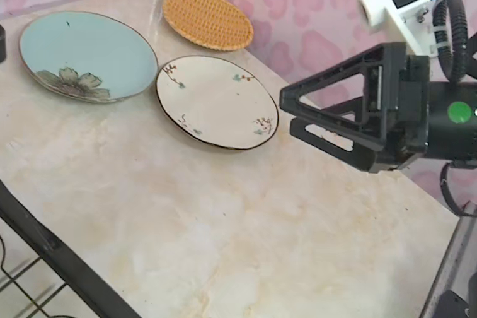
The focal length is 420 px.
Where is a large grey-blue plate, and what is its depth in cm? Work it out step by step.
Position in the image: (86, 55)
Edges: (20, 40), (156, 74)
Size in the image = √((156 - 20)² + (74 - 40)²) = 140 px
Real size ≈ 20.3 cm
Depth = focal length · real size / size in the image = 420 · 20.3 / 140 = 60.9 cm
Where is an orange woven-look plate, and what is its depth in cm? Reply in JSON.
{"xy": [199, 16], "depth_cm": 80.8}
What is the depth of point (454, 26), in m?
0.308
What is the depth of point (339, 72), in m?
0.296
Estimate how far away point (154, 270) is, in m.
0.462
